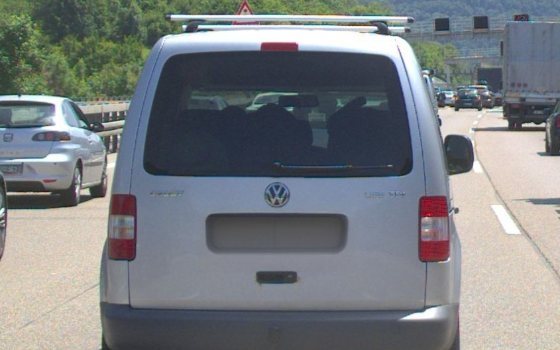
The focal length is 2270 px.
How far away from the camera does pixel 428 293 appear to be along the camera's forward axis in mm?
10218

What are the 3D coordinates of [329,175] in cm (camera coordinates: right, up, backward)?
(24, -1, -1086)

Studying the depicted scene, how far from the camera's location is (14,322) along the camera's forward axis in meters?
15.2

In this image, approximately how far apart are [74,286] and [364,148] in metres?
7.79

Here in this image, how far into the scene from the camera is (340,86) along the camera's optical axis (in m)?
12.3

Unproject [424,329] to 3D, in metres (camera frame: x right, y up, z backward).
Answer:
(0.65, -0.69, -10.28)

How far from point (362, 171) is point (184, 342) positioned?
3.62 feet

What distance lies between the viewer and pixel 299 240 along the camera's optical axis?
33.6ft

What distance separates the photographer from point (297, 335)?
1016 centimetres

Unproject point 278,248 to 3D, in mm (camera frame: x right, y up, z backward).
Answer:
(-5, -324, -10110)

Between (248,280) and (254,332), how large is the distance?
255 mm

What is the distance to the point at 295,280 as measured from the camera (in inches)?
402

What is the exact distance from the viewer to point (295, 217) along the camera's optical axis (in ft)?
33.3

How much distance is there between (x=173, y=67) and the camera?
10.3 m

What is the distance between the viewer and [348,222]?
1021cm
